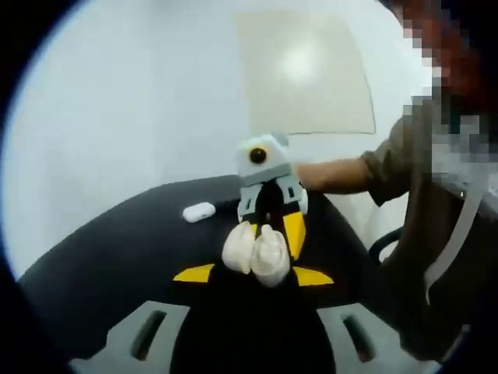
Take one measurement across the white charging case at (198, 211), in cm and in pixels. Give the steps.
Actual size ≈ 6.1 cm
Opposite edges: (182, 218), (214, 206)
Size in pixels = √((214 − 182)² + (218 − 206)²) = 34 px
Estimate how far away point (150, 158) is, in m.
0.67
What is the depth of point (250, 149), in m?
0.21
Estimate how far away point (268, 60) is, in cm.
52.9
